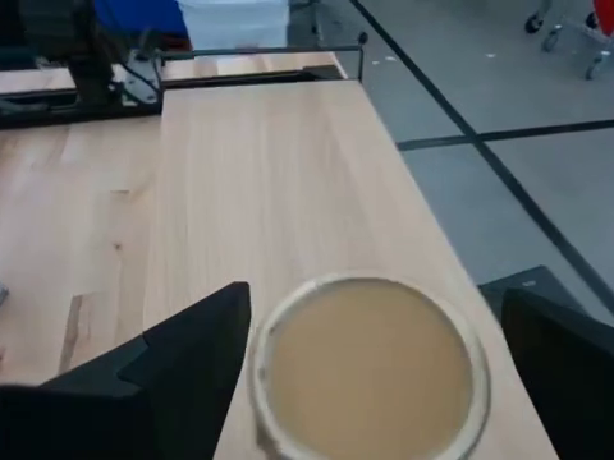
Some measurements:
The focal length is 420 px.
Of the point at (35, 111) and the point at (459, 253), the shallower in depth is the point at (35, 111).
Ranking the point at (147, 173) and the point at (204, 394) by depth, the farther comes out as the point at (147, 173).
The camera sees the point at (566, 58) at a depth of 2725 mm.
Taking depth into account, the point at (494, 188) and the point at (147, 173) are 1587 mm apart.
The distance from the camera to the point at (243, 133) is 369 mm.
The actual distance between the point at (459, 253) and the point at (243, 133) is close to 1305 mm.
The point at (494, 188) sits 1762 mm from the camera.
